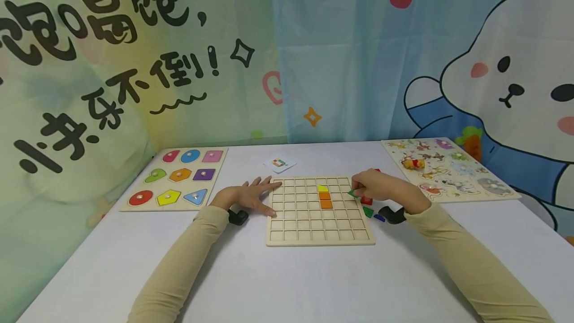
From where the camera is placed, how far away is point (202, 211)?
436 millimetres

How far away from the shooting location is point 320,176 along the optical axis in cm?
61.3

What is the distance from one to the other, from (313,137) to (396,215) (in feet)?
1.398

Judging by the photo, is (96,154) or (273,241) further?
(96,154)

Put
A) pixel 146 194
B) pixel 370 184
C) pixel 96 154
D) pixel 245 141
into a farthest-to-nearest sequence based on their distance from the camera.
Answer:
pixel 245 141
pixel 146 194
pixel 96 154
pixel 370 184

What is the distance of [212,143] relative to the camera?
0.803 metres

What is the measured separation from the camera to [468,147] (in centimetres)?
69.2

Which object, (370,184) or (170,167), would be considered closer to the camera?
(370,184)

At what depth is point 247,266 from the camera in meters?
0.418

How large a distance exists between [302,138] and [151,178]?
498mm

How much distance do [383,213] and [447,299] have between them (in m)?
0.171

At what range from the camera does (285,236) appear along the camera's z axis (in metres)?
0.470

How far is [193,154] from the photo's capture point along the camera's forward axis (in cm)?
72.7

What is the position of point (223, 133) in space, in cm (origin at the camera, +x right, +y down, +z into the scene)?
(-19.7, -11.0, 78.1)

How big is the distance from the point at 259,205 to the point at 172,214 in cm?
21.4

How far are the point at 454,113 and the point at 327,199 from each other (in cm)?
50.7

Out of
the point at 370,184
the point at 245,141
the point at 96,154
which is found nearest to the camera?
the point at 370,184

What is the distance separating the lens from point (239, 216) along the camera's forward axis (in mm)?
487

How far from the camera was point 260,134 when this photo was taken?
79.0 centimetres

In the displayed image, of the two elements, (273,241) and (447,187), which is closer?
(273,241)

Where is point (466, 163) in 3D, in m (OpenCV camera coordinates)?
(0.525, 0.006, 0.621)

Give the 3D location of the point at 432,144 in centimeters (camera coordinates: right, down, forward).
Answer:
(48.5, -6.0, 70.3)

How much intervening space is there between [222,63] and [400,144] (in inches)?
24.01
